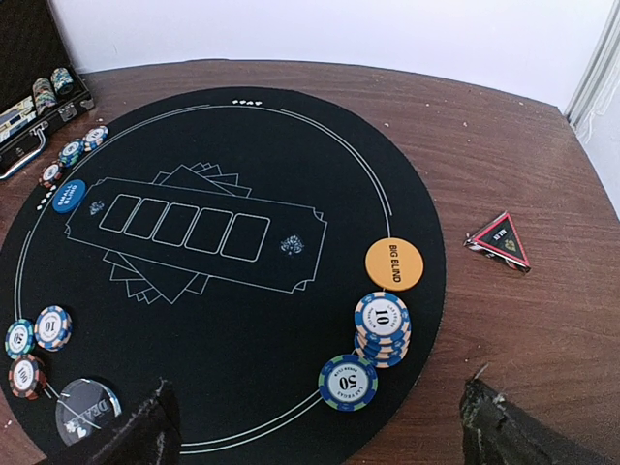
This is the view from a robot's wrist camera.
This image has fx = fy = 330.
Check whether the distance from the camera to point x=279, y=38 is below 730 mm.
yes
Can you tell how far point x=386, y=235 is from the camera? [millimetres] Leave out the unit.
282
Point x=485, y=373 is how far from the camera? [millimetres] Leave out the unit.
211
